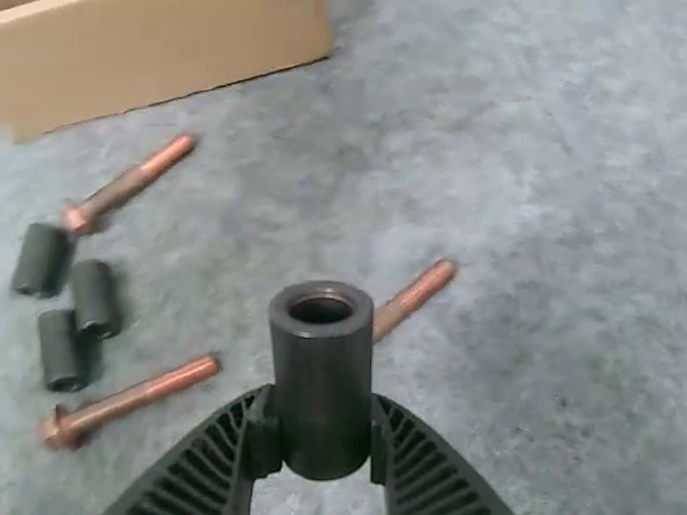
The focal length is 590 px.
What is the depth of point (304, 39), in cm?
28.9
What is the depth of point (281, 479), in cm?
22.8
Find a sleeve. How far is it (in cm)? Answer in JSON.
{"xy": [321, 356], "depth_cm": 10.7}
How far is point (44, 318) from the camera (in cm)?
25.7
